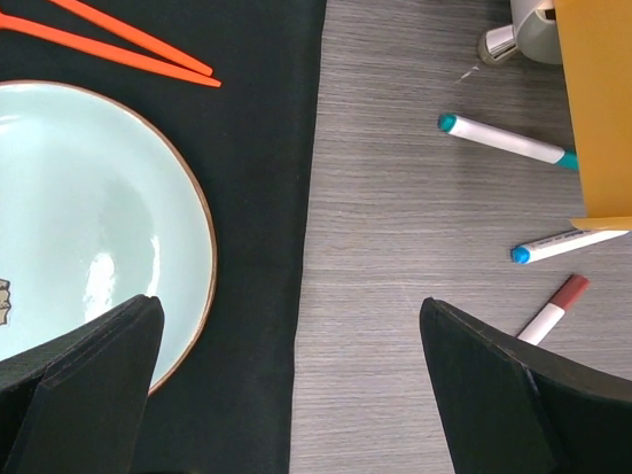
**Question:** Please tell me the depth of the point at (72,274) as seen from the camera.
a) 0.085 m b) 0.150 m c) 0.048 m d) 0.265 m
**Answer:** d

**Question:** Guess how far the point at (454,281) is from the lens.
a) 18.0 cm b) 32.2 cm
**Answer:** b

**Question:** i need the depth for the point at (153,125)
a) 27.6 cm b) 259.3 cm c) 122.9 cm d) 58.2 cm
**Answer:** a

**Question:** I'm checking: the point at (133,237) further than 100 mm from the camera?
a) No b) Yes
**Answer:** b

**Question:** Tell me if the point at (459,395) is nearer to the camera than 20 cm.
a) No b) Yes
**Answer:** b

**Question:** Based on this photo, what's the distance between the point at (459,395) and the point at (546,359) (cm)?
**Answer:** 2.9 cm

